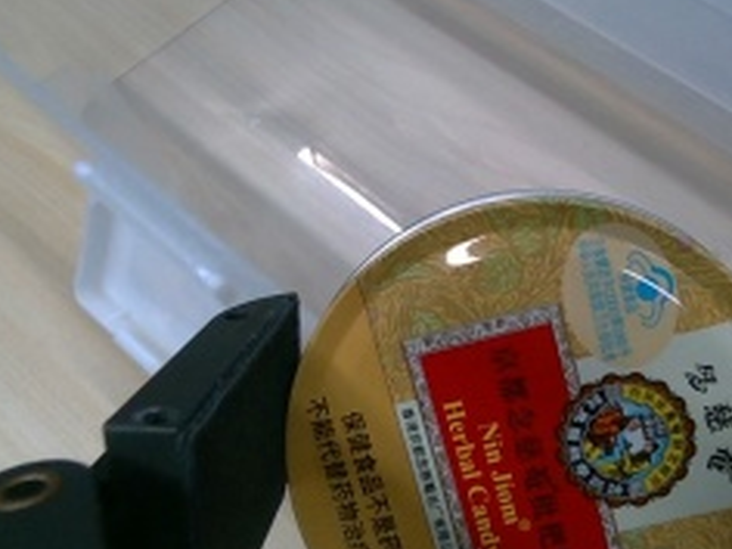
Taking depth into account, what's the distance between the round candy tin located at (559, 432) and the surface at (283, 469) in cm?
About 3.4 centimeters.
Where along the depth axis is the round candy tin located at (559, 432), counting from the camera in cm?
About 7.3 centimeters.
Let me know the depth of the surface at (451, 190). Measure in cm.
About 30.8 centimeters.
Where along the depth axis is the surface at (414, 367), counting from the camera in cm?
About 7.6 centimeters.
